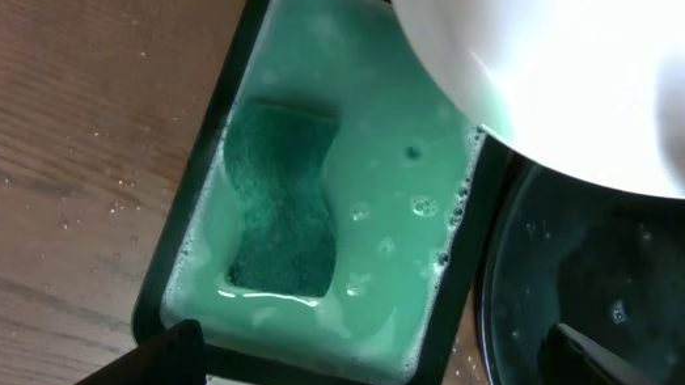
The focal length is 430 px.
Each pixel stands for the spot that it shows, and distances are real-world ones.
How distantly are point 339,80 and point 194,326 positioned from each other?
227 mm

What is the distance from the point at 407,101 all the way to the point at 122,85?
0.609 feet

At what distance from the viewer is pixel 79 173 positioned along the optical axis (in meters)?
0.272

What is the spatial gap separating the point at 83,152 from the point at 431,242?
0.232 metres

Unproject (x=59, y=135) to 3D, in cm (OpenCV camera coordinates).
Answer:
(-17.2, -3.5, 27.1)

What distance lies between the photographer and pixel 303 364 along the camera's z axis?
280 millimetres

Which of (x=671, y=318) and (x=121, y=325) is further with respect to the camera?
(x=671, y=318)

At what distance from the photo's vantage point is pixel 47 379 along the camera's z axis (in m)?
0.267

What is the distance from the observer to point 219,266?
27.8 cm

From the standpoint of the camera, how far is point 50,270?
0.268 meters

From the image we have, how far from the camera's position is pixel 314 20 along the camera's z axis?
0.290m

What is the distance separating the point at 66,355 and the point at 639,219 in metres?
0.421

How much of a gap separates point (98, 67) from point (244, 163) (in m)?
0.113

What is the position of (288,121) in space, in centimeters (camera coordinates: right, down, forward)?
(-3.2, -4.4, 26.4)

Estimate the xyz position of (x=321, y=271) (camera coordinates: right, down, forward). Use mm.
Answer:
(-12, 48, 261)

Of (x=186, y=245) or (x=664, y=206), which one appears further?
(x=664, y=206)

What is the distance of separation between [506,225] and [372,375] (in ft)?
0.468

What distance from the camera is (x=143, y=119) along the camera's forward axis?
27.8 centimetres

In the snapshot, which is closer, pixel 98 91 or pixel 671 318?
pixel 98 91

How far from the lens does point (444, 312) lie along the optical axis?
0.291 meters

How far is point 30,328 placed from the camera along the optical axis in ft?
0.872
